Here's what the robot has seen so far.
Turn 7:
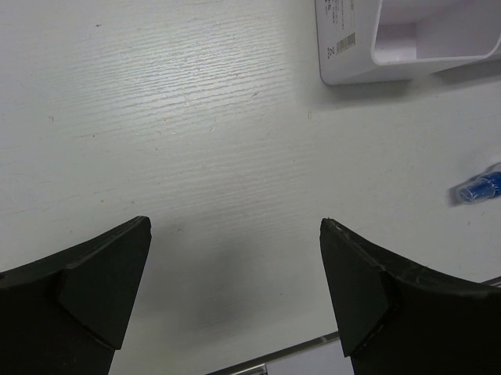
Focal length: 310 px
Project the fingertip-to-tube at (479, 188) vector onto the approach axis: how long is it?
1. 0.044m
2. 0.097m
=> 2. 0.097m
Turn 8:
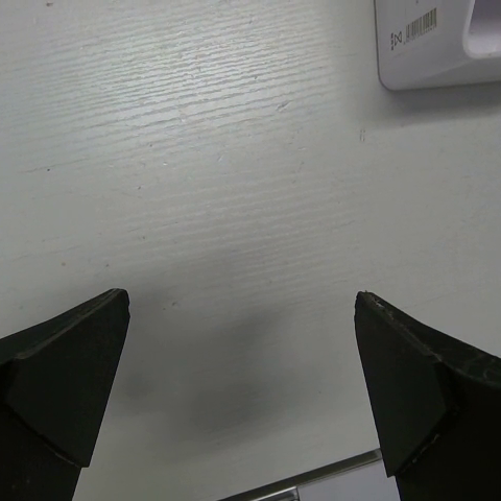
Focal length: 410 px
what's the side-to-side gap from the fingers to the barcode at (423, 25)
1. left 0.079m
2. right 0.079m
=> 2. right 0.079m
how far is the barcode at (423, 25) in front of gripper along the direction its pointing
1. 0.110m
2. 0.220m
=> 1. 0.110m
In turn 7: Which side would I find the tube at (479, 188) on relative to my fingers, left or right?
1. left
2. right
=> 2. right
